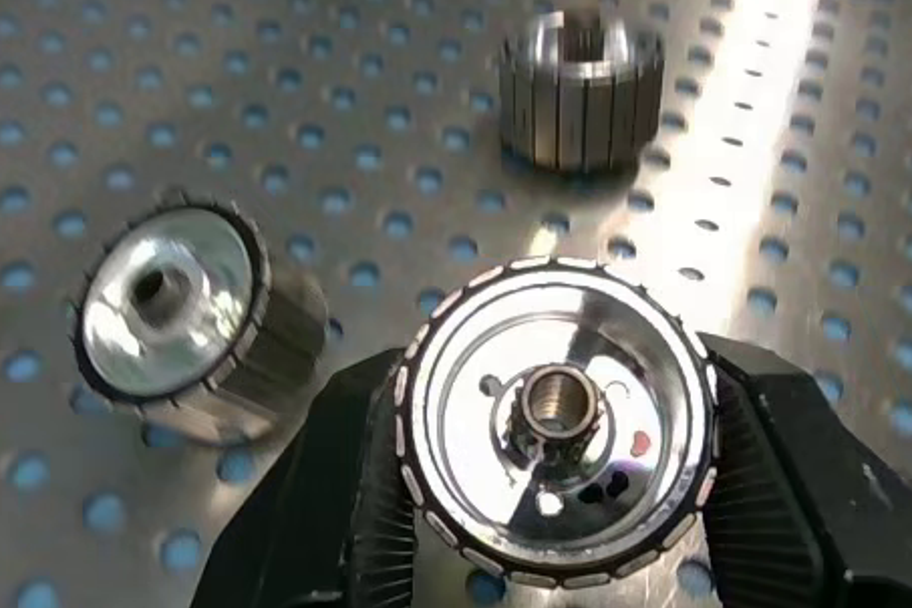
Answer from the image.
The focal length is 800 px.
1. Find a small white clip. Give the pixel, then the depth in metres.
No small white clip in view.
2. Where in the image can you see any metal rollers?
(552, 421)
